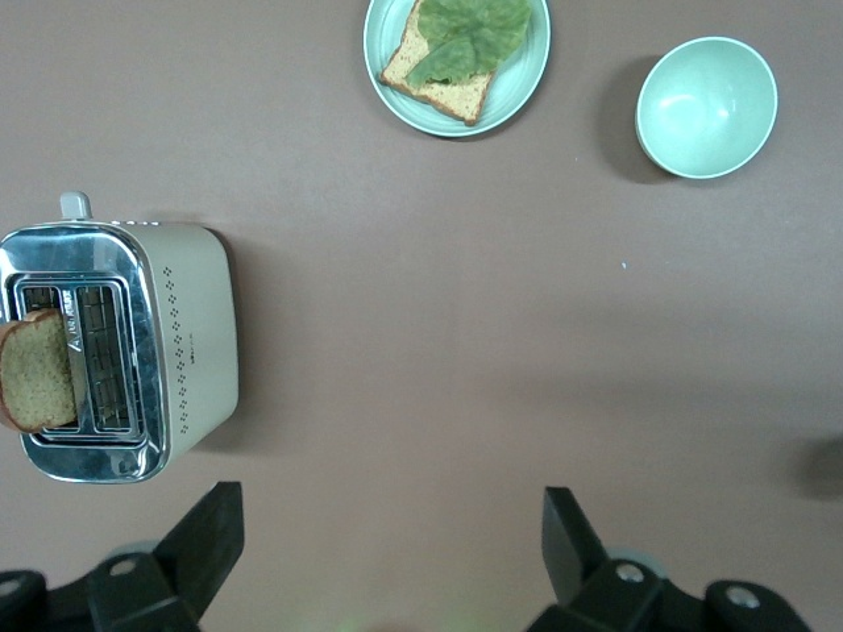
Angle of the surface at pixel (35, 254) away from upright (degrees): 88
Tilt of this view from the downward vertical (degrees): 10
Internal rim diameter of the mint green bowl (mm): 125
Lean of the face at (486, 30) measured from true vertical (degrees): 82
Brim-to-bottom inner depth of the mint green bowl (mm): 38
